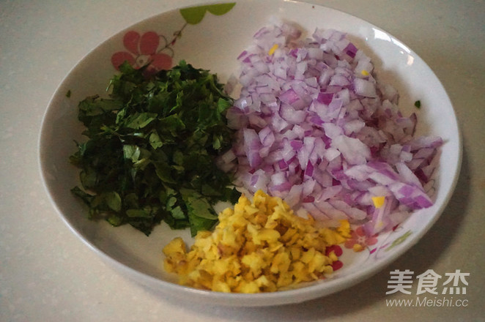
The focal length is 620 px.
Give an estimate of the overall length of the yellow minced ginger pile at (256, 249).
Answer:
In real life, the yellow minced ginger pile at (256, 249) is about 8.1 centimetres long.
What distance is the yellow minced ginger pile at (256, 249) from the camera at?
Answer:
Measured from the camera, the yellow minced ginger pile at (256, 249) is 26.4 centimetres away.
Based on this photo, what's the distance between the yellow minced ginger pile at (256, 249) and the chopped red onion at (327, 131)?
Answer:
Measured point to point, the yellow minced ginger pile at (256, 249) and the chopped red onion at (327, 131) are 7.3 centimetres apart.
